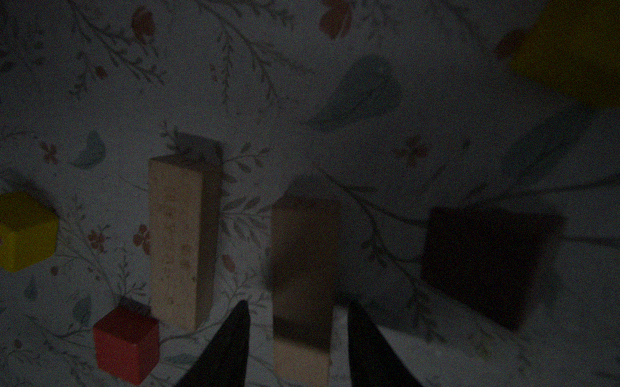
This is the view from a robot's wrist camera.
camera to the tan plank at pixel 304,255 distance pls Approx. 8.0cm
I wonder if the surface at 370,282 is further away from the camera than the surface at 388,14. Yes
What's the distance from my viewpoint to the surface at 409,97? Approx. 7.3cm
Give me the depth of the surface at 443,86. Approx. 7.0cm
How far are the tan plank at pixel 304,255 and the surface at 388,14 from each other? Approx. 8.0cm
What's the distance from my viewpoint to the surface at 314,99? Approx. 8.0cm
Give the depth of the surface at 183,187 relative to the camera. Approx. 8.5cm
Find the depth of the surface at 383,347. Approx. 6.8cm
